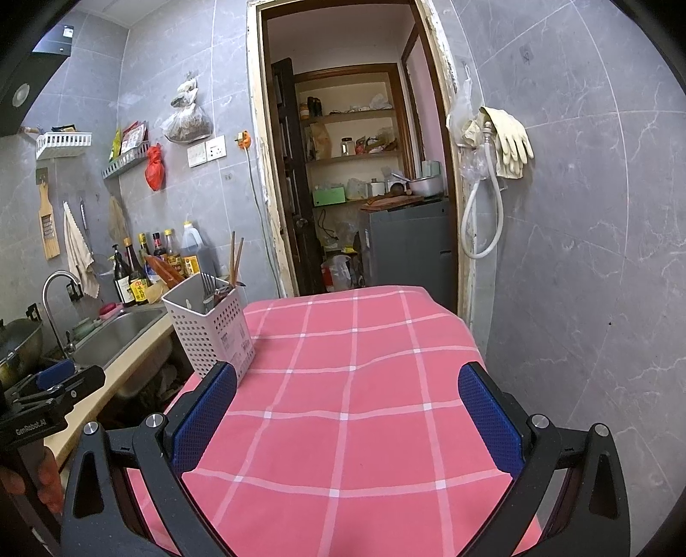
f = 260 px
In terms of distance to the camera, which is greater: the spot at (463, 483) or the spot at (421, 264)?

spot at (421, 264)

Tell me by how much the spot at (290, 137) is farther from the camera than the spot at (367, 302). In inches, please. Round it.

37

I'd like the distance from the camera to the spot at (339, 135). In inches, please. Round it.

78

